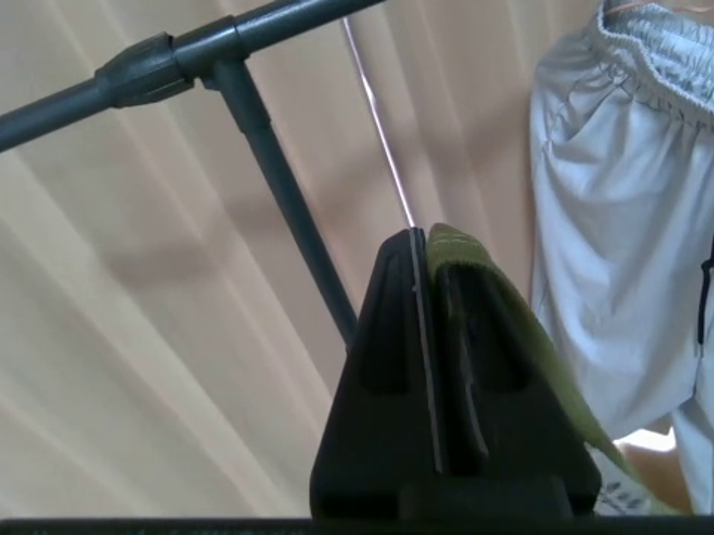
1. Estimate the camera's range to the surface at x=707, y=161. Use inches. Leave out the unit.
15.0
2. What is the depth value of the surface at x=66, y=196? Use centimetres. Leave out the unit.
54.4
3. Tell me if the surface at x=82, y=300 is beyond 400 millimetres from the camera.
Yes.
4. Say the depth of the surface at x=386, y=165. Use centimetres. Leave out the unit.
57.6
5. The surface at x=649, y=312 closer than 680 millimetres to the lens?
Yes.
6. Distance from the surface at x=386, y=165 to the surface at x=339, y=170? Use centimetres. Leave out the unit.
5.5
